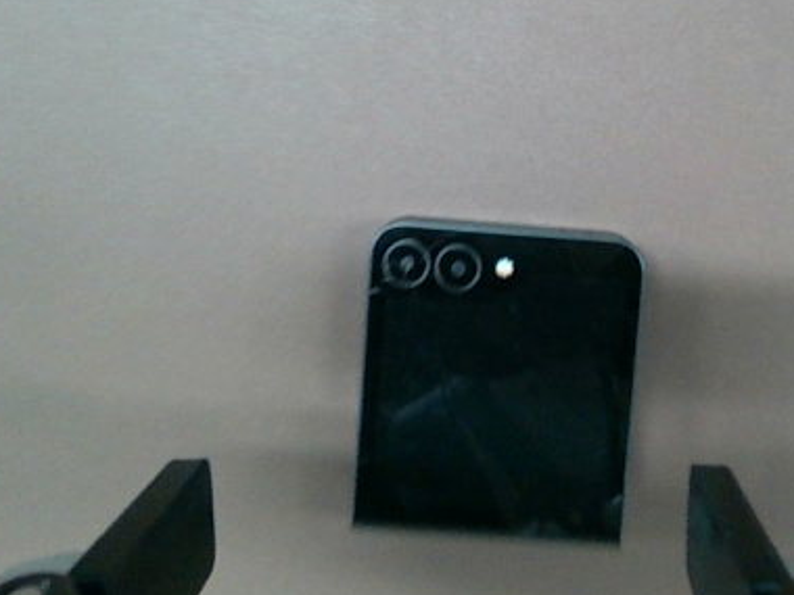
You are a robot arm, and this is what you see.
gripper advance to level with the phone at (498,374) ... 55 mm
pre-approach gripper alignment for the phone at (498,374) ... Right: 8 mm and up: 4 mm
